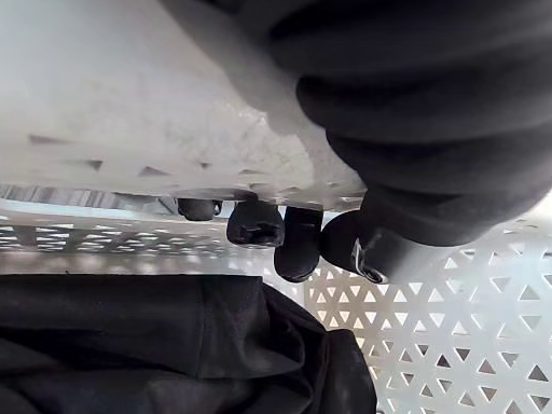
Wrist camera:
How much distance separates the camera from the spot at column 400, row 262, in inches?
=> Roughly 4.3 inches.
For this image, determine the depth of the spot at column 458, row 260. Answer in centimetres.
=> That's 15.3 centimetres.
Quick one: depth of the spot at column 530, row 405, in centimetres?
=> Maybe 12.7 centimetres.
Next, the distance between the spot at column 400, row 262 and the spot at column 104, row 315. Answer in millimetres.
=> It comes to 97 millimetres.
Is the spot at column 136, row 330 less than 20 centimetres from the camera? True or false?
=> true
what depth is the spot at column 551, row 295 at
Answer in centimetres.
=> Around 12.6 centimetres.
